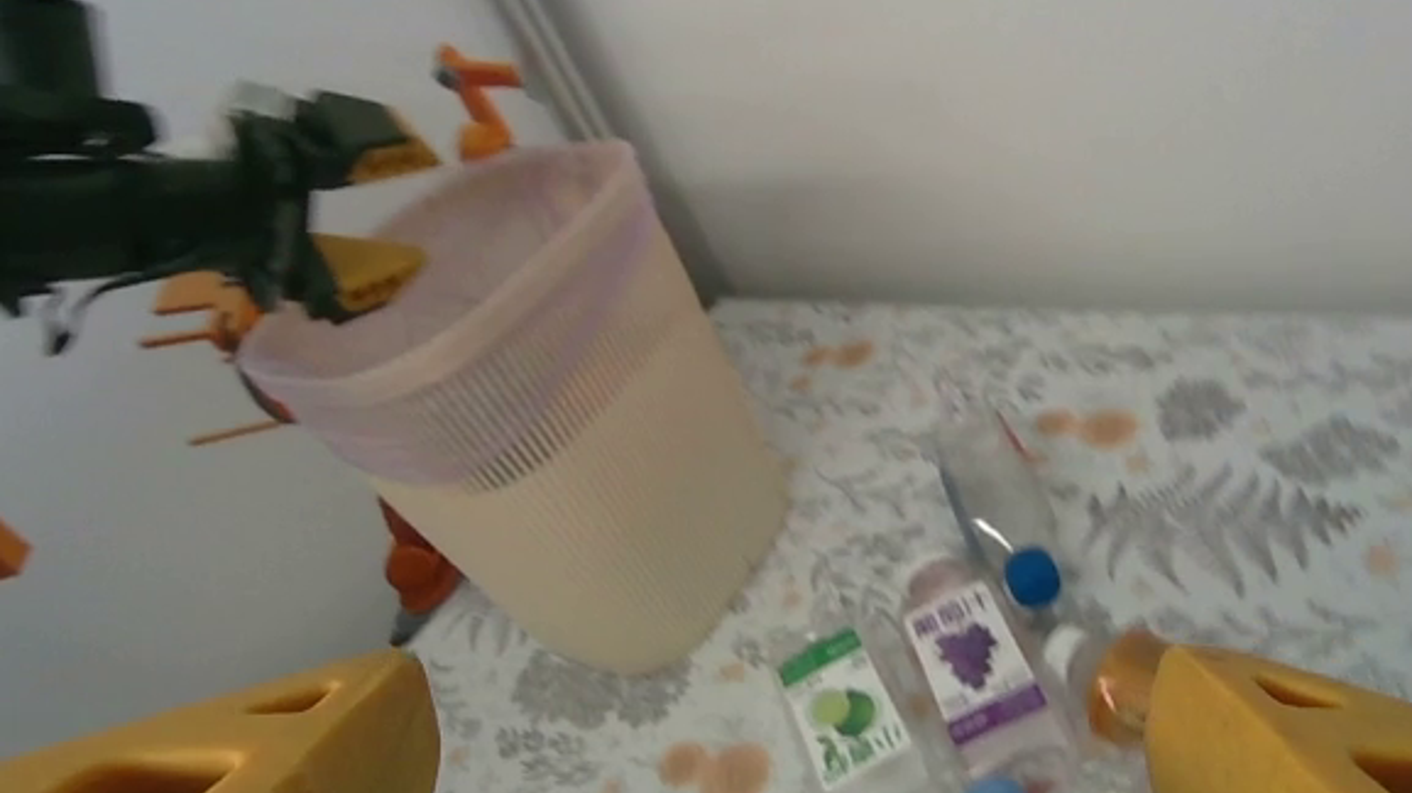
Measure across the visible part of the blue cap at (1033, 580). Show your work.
True size ≈ 3.6 cm
Edge pixels: (1018, 549), (1046, 606)
Apparent size = √((1046 - 1018)² + (606 - 549)²) = 64 px
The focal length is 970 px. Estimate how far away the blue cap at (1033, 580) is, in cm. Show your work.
Distance = focal length × true size / apparent size = 970 × 3.6 / 64 = 54.6 cm
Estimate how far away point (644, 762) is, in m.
0.61
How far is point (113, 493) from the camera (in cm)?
70.7
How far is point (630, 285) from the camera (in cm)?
58.7
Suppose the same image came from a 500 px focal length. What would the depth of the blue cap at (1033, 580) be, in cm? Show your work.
Distance = focal length × true size / apparent size = 500 × 3.6 / 64 = 28.1 cm
